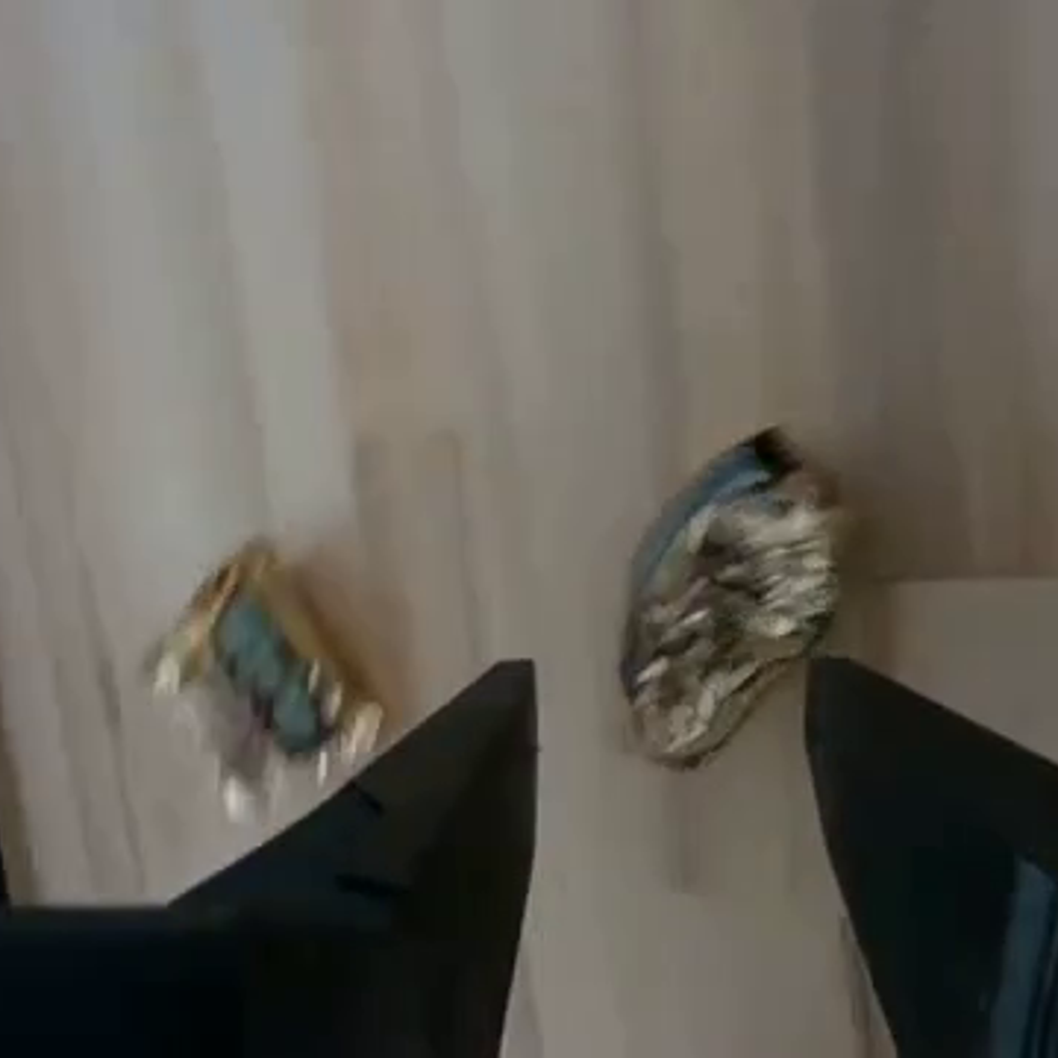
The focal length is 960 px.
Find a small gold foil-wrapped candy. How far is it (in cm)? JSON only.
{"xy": [733, 562], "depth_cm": 13.2}
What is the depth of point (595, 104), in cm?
14.1
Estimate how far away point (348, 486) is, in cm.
17.8
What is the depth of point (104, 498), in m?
0.216
